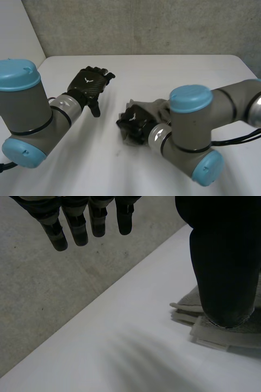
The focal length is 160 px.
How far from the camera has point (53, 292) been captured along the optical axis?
1.996ft

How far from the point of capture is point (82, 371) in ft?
1.100

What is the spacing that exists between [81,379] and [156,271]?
1.337ft

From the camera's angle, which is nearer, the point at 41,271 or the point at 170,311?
the point at 170,311

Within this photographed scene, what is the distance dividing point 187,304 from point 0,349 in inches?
24.54

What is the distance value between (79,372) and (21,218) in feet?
1.739

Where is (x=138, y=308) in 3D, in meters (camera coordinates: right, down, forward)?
(0.021, 0.035, 0.425)

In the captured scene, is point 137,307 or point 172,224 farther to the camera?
point 172,224

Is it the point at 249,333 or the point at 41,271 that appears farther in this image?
the point at 41,271

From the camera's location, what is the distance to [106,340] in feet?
1.257

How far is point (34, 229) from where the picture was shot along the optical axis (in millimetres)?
554

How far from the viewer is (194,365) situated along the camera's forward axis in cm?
21.7

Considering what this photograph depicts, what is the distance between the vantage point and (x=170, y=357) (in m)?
0.247

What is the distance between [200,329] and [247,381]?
8.6 centimetres

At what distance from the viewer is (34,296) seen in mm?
576

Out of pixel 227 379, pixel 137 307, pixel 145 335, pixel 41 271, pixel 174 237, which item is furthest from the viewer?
pixel 174 237

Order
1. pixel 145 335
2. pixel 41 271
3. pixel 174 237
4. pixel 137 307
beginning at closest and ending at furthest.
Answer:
pixel 145 335
pixel 137 307
pixel 41 271
pixel 174 237

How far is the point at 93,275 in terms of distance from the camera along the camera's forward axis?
682 millimetres

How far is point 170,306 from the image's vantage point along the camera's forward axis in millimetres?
356

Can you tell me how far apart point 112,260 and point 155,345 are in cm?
51.4

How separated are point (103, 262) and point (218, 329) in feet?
1.852

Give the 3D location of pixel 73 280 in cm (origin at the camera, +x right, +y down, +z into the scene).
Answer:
(-23.0, -5.9, 64.3)

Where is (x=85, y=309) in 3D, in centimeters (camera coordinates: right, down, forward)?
(-18.3, 5.7, 65.1)
